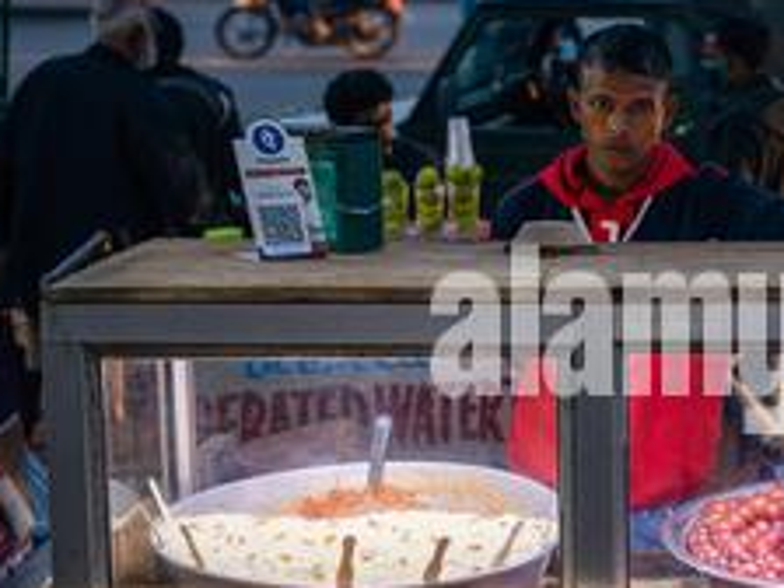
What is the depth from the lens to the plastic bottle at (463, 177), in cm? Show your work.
Edges: (461, 116), (465, 238)
Real size parallel to the image plane ≈ 33.0 cm
Size in the image = √((465 − 461)² + (238 − 116)²) = 122 px
Focal length ≈ 1950 px
Distance = focal length × real size / size in the image = 1950 × 33.0 / 122 = 527.5 cm
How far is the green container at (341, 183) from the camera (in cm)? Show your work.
Edges: (345, 128), (346, 253)
Real size parallel to the image plane ≈ 18.6 cm
Size in the image = √((346 − 345)² + (253 − 128)²) = 125 px
Distance = focal length × real size / size in the image = 1950 × 18.6 / 125 = 290.2 cm
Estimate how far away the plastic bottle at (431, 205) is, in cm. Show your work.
Edges: (426, 166), (431, 236)
Real size parallel to the image plane ≈ 19.8 cm
Size in the image = √((431 − 426)² + (236 − 166)²) = 70 px
Distance = focal length × real size / size in the image = 1950 × 19.8 / 70 = 551.6 cm
